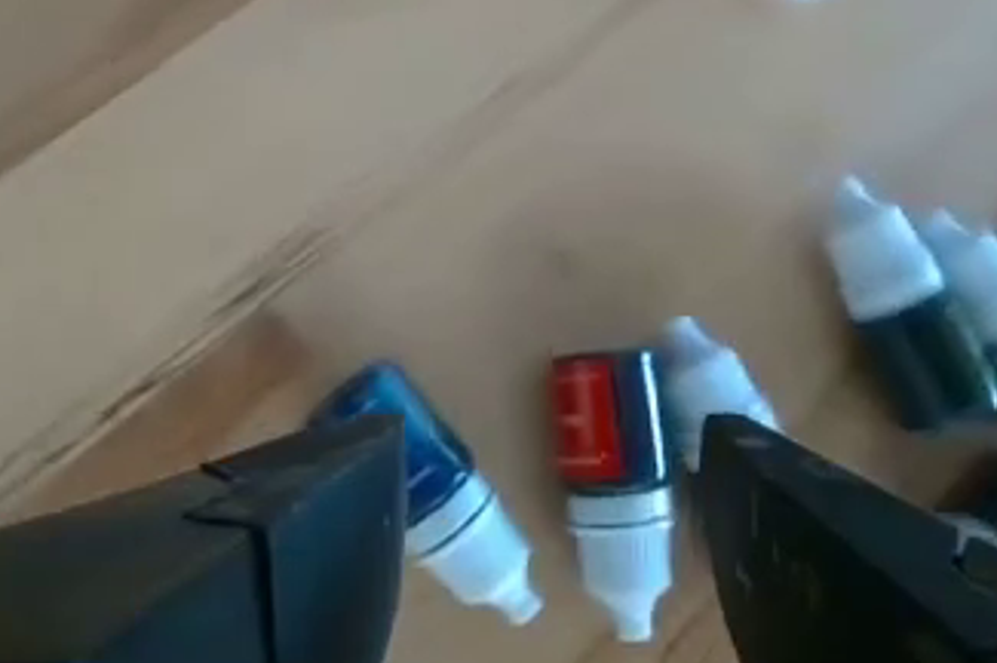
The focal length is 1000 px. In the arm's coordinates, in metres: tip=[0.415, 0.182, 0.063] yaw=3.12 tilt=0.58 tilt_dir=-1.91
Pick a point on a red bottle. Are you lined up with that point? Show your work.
Red bottle: at (615, 443)
Going straight down, the gripper lands at: (470, 457)
Offset right in the image ≈ 0.024 m
Offset up in the image ≈ 0.003 m
Image right, in the arm's axes = (cos(yaw), sin(yaw)) = (cos(3.12), sin(3.12)) = (-1.000, 0.022)
Image up, in the arm's axes = (-sin(yaw), cos(yaw)) = (-0.022, -1.000)
Move = offset right × image right + offset up × image up = 0.024 × (-1.000, 0.022) + 0.003 × (-0.022, -1.000) = (-0.024, -0.002) m
New position = tip + move = (0.415, 0.182) + (-0.024, -0.002) = (0.391, 0.180) m
Distance to move = √((-0.024)² + (-0.002)²) = 0.024 m
Lined up (within 0.02 m)? 0.024 ≥ 0.02, so no
